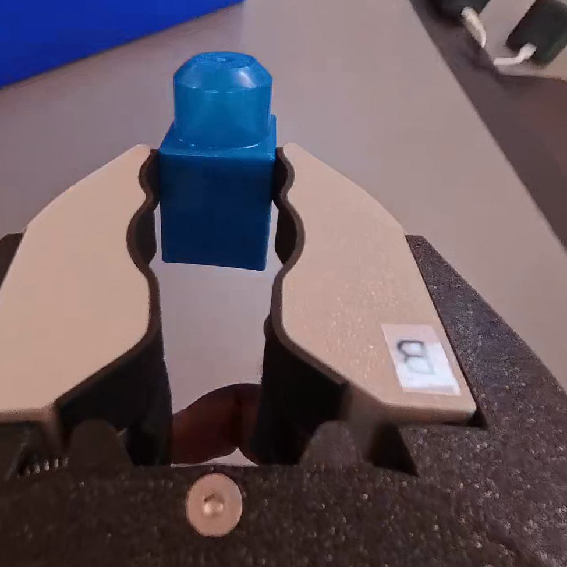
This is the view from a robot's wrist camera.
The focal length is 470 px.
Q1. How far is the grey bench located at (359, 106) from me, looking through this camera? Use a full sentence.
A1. In camera coordinates, the grey bench located at (359, 106) has a depth of 36.0 cm.

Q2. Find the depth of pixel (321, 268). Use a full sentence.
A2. From the viewpoint of this photo, pixel (321, 268) is 8.9 cm away.

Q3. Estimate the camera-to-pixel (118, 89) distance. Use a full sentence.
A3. The camera sees pixel (118, 89) at a depth of 29.9 cm.

